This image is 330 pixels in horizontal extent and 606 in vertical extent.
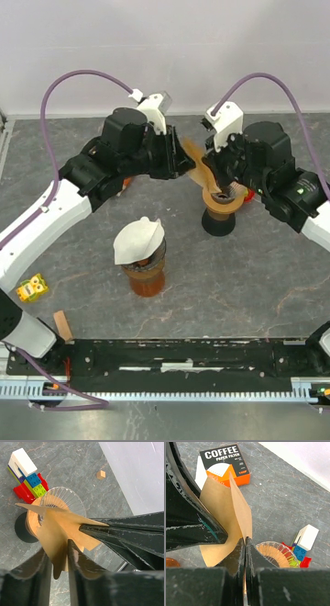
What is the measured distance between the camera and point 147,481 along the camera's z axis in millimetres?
655

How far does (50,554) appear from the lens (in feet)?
0.343

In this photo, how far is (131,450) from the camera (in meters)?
0.634

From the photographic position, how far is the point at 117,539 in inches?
5.36

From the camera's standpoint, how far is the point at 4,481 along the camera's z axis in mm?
388

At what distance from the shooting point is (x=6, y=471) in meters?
0.396

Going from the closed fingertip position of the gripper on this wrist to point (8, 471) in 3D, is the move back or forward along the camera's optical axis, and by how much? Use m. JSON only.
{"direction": "forward", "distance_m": 0.251}

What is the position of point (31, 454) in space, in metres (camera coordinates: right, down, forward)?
(-0.160, -0.223, 0.455)

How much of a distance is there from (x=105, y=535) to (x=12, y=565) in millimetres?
323

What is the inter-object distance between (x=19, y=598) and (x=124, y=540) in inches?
4.17

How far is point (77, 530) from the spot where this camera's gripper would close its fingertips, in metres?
0.023

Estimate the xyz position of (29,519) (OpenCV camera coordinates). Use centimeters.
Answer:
(-10.0, -0.9, 27.2)

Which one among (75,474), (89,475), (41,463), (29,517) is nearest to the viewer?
(29,517)

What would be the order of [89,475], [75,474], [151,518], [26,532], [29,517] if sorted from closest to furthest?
[151,518]
[29,517]
[26,532]
[75,474]
[89,475]

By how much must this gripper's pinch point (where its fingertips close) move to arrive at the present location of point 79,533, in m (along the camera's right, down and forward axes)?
(0.020, -0.009, 0.013)

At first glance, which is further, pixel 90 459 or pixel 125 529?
pixel 90 459

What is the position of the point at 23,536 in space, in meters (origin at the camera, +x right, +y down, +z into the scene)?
(-0.158, 0.035, 0.380)

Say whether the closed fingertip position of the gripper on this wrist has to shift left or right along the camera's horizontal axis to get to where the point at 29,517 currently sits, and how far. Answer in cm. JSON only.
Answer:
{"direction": "left", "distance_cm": 7.7}

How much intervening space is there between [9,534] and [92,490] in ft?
1.178

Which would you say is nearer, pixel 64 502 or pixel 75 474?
pixel 64 502

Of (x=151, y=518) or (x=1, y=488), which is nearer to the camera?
(x=151, y=518)

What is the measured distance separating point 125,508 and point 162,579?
692mm

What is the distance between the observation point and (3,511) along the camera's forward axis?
14.71 inches

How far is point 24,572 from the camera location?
0.069m

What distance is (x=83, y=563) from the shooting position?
8.8 centimetres

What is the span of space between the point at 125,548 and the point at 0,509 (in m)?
0.344

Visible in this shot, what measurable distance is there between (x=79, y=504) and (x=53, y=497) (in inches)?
2.09
